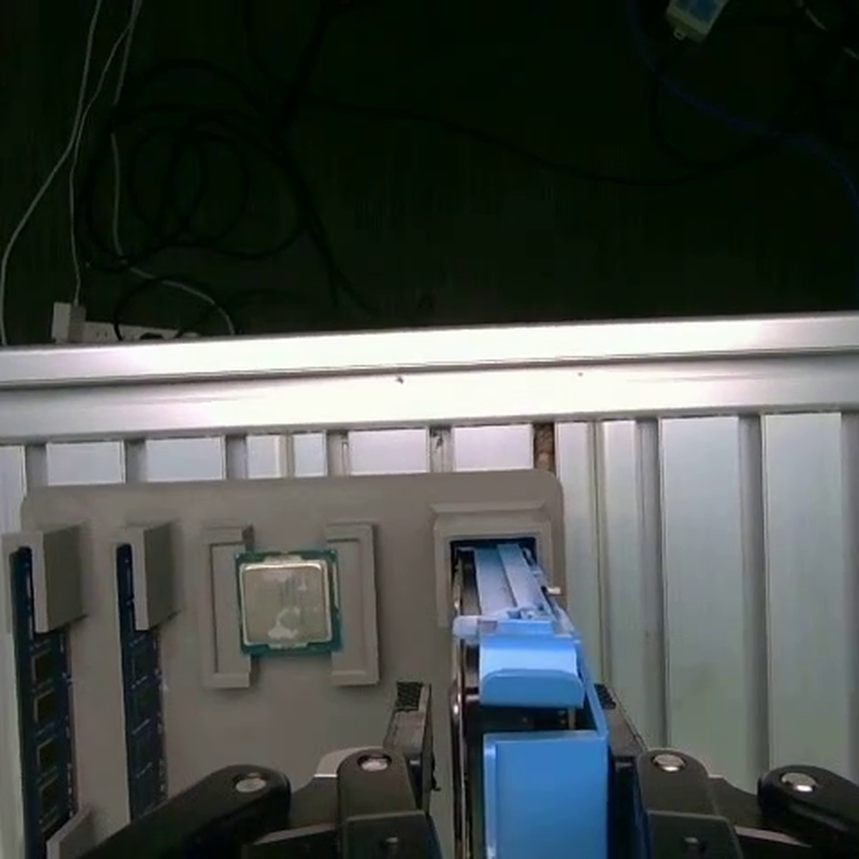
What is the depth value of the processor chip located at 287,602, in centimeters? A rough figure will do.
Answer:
26 cm.
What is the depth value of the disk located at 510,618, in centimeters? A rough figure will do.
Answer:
15 cm.
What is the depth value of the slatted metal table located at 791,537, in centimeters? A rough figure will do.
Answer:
28 cm.
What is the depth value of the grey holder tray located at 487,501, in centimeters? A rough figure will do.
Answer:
27 cm.
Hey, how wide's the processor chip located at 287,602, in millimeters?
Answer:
36 mm.
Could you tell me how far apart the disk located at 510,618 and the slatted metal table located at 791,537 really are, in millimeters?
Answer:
173 mm.
